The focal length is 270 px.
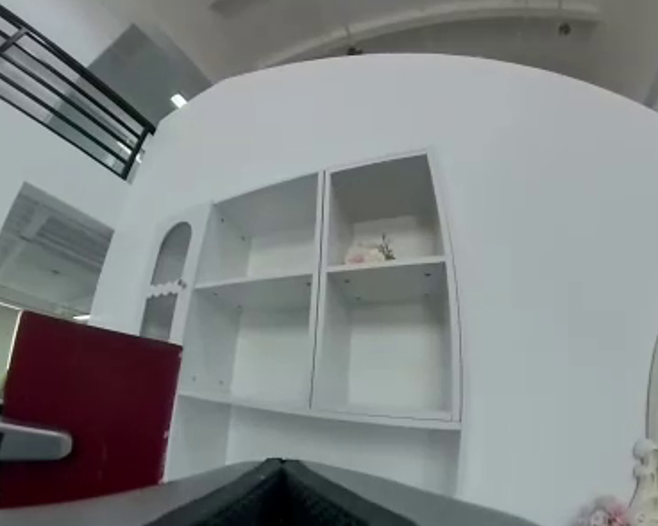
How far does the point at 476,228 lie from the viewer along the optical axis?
0.782m

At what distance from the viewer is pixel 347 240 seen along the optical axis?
0.829 metres

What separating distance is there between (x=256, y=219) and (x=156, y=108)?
13.154ft

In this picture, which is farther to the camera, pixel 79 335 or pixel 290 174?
pixel 290 174

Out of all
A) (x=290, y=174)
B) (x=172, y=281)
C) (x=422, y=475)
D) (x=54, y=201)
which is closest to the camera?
(x=422, y=475)

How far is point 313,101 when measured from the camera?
1.364 metres

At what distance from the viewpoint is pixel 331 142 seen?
115.3cm

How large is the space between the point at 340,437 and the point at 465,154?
992mm

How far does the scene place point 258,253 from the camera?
1029 millimetres

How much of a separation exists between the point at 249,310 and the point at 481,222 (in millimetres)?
794

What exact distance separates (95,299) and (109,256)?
319 mm

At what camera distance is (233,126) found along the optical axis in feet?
5.114

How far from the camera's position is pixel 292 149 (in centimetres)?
122.2

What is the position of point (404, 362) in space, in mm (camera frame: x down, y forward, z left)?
(254, 681, -208)

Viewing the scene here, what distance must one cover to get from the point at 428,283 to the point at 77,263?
3397 millimetres

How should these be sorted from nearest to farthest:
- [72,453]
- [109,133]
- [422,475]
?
[72,453], [422,475], [109,133]

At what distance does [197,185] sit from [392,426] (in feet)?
4.827

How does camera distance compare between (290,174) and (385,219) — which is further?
(290,174)

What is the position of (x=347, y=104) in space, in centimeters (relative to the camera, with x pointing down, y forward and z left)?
(-74.1, 124.9, -10.2)

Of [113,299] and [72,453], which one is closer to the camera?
[72,453]

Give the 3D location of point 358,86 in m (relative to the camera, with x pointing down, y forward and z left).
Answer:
(-0.872, 1.301, -0.163)

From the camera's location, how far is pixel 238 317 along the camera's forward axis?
90.7 centimetres

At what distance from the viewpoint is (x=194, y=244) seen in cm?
80.6
